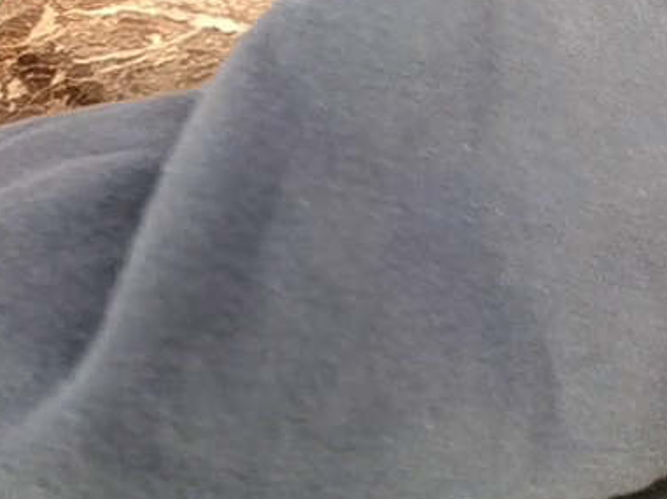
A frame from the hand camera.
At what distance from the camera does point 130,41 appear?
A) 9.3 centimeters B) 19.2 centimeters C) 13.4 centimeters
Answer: B) 19.2 centimeters
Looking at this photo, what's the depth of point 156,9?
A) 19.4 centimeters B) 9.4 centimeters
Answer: A) 19.4 centimeters
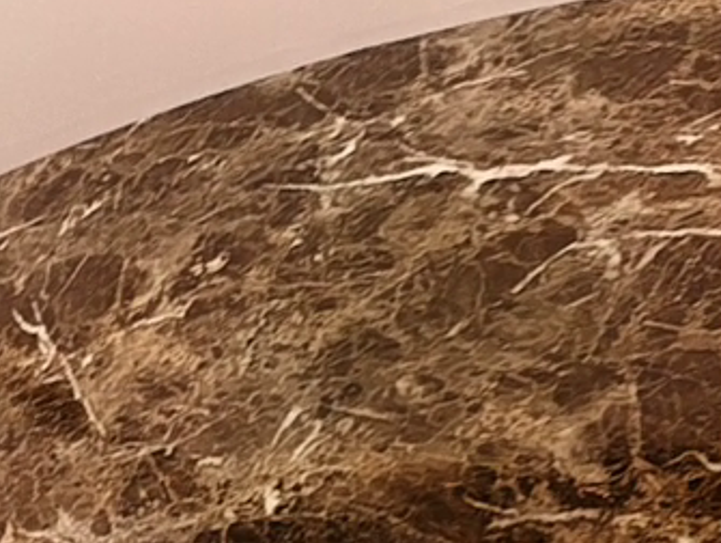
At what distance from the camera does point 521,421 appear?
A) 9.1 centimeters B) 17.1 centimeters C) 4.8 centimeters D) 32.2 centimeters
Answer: D) 32.2 centimeters
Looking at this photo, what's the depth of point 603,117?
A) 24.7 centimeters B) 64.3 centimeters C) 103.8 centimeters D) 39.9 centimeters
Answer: D) 39.9 centimeters
